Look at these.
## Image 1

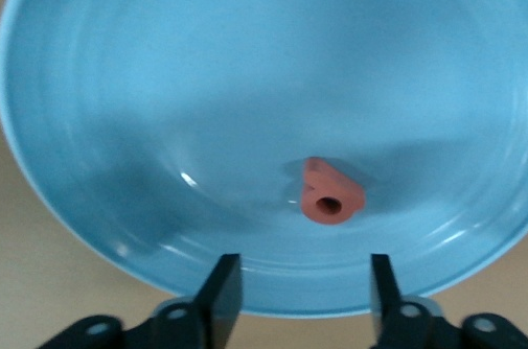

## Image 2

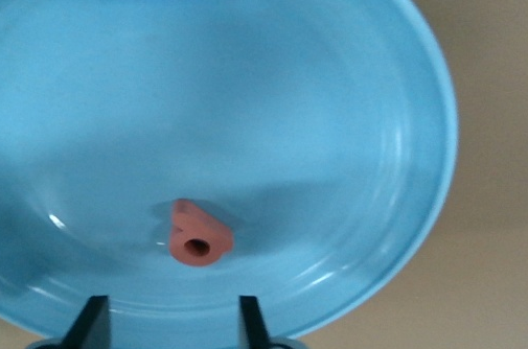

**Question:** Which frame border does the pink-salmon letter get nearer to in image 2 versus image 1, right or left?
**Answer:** Left

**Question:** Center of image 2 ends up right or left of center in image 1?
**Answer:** Right

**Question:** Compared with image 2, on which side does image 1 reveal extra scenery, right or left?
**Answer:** Left

